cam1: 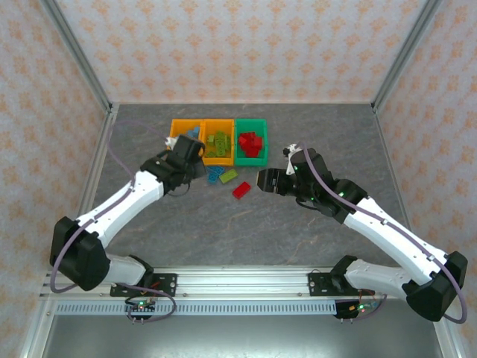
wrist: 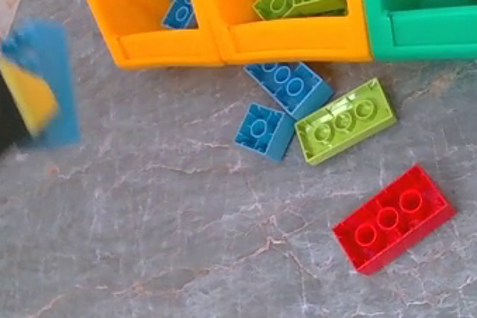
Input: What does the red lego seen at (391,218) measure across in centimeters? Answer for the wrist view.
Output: Just about 3.5 cm.
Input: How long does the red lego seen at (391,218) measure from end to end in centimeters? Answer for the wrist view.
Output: I'd guess 6.5 cm.
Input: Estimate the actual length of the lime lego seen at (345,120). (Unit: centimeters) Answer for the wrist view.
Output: About 6.7 cm, I think.
